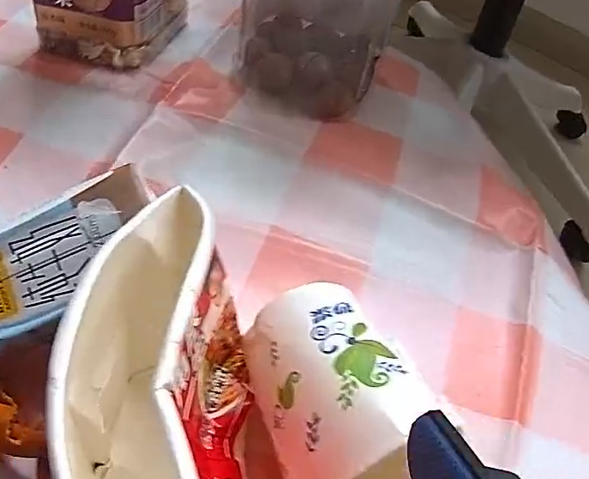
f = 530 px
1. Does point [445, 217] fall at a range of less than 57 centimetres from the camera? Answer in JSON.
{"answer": true}
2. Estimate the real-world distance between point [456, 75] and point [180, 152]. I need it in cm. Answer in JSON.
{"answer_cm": 49.3}
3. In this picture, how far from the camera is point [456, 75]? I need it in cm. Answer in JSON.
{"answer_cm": 66.6}
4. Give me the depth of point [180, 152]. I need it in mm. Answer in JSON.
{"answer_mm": 302}
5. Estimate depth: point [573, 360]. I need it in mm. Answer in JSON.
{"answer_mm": 268}
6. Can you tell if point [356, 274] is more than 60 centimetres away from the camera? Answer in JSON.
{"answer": false}
